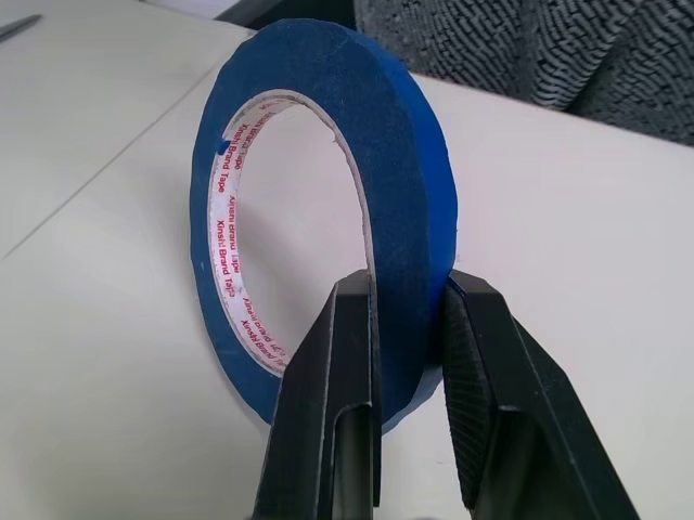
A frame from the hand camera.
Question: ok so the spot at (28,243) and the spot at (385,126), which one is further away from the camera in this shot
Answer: The spot at (28,243)

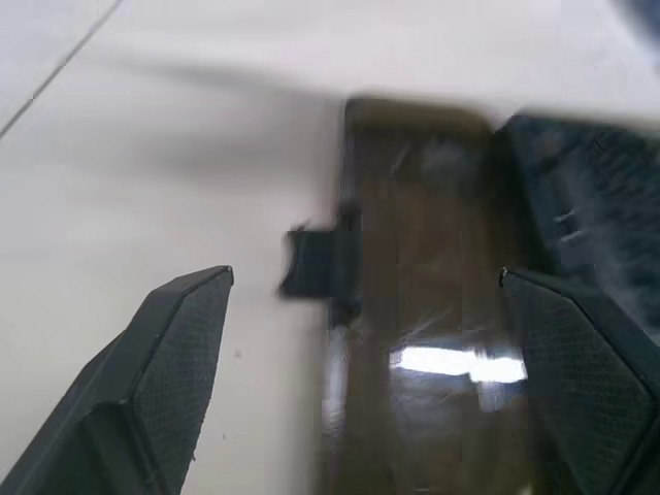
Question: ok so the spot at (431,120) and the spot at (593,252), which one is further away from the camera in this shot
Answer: The spot at (431,120)

